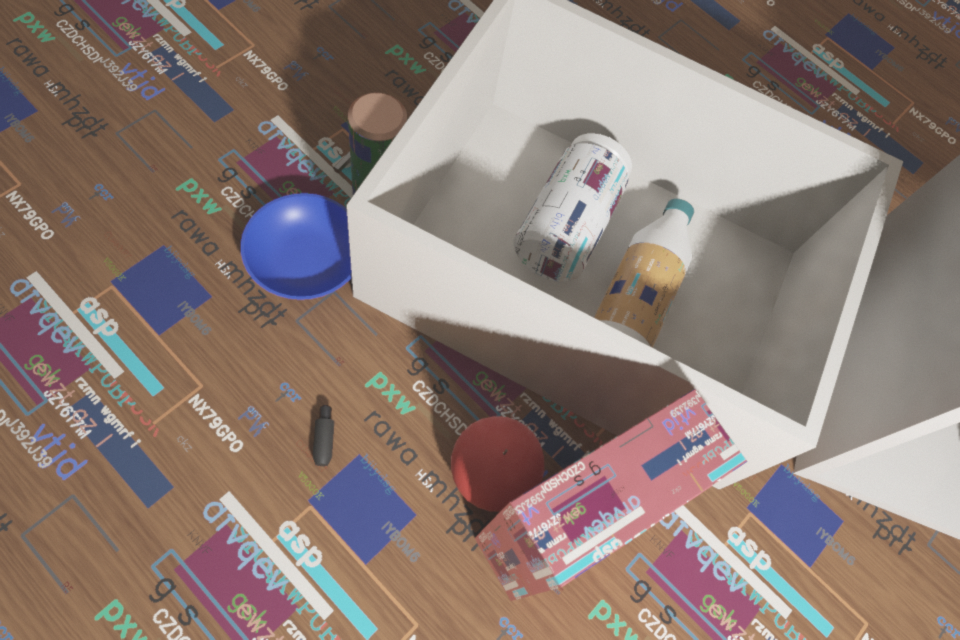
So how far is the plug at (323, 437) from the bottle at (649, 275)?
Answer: ~34.1 cm
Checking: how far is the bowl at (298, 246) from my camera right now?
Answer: About 74.0 cm.
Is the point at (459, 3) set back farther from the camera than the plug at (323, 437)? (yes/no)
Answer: yes
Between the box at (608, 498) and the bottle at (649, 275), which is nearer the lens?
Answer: The box is in front.
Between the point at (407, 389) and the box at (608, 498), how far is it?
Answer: The distance is about 26.9 cm.
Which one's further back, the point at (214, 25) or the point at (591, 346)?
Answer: The point at (214, 25) is the farther one.
